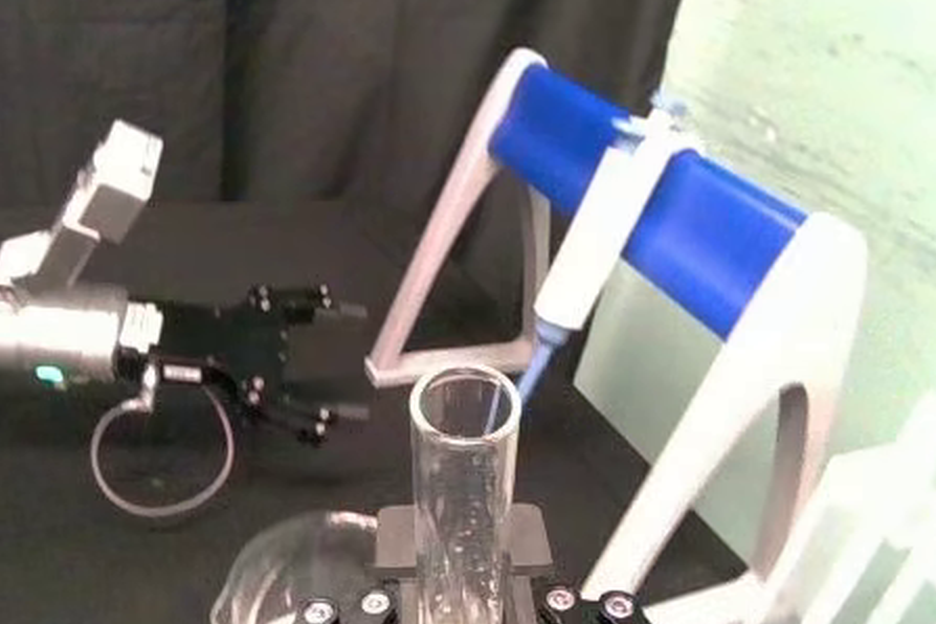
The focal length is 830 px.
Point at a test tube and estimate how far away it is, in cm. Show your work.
Position in the image: (465, 409)
Endpoints: (417, 532), (507, 532)
Span in the image = 507 − 417 = 90 px
Physical span ≈ 1.5 cm
Depth = focal length × physical span ÷ span in the image = 830 × 1.5 ÷ 90 = 13.8 cm
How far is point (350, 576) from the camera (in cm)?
38.9
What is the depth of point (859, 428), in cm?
79.5
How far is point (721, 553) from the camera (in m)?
0.56
